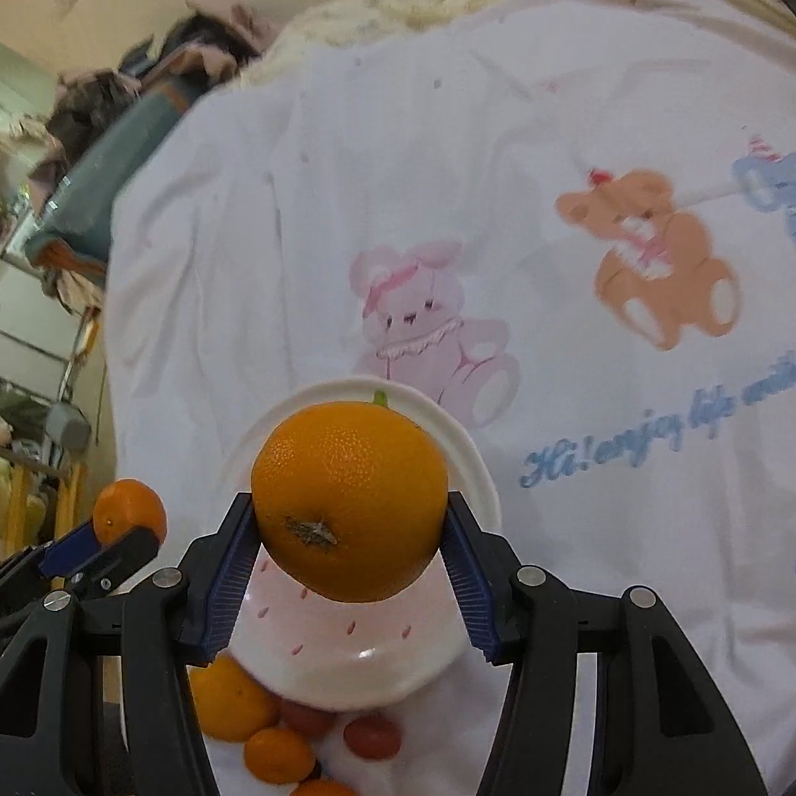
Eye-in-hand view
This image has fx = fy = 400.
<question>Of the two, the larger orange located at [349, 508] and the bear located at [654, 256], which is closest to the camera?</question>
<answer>The larger orange is nearer the lens.</answer>
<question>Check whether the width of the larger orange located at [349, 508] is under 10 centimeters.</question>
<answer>Yes</answer>
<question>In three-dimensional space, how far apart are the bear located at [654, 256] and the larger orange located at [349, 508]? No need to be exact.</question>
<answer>I'd say 22 centimeters.</answer>
